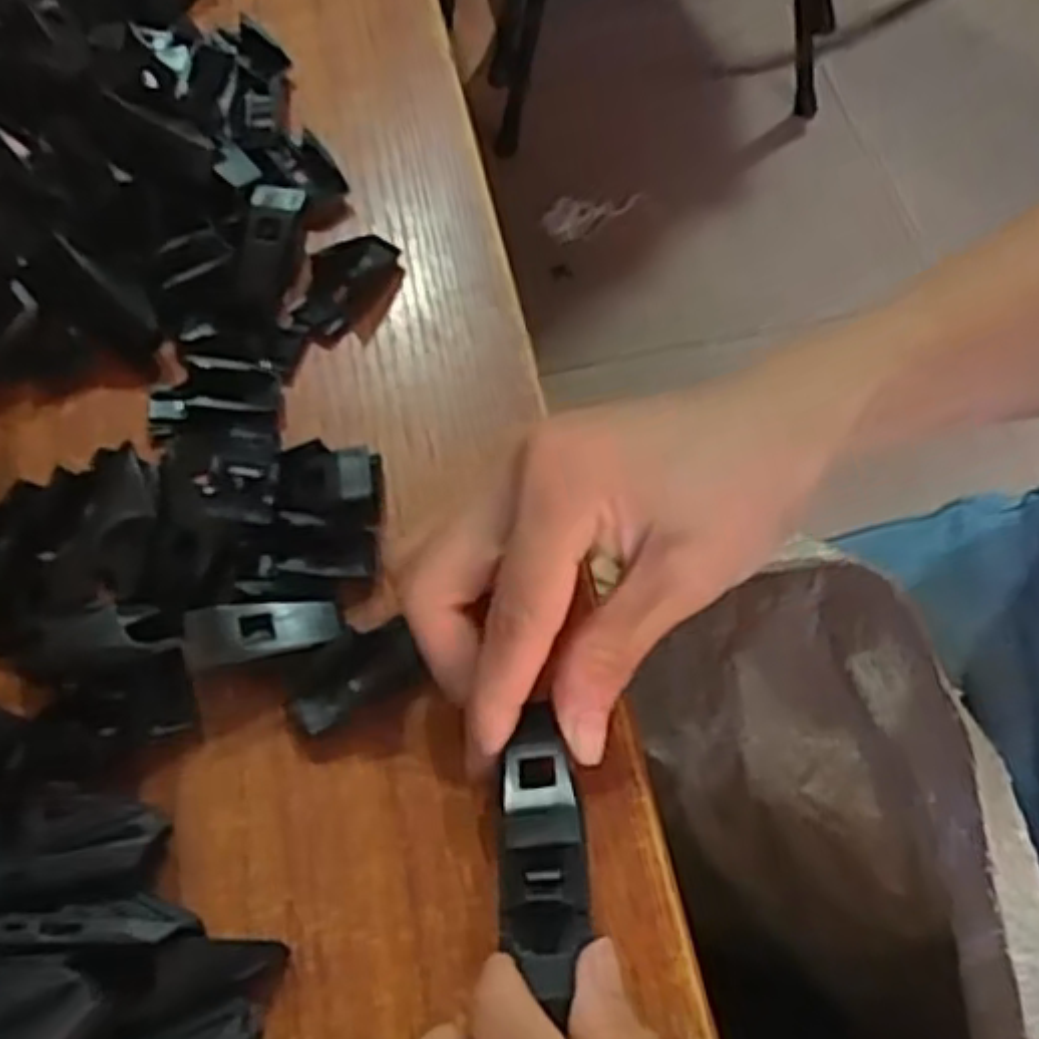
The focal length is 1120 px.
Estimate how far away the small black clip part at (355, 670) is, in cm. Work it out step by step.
Opposite edges: (288, 713), (415, 642)
Physical size ≈ 3.9 cm
Size in pixels = √((415 − 288)² + (713 − 642)²) = 145 px
Depth = focal length × physical size ÷ size in pixels = 1120 × 3.9 ÷ 145 = 30.1 cm
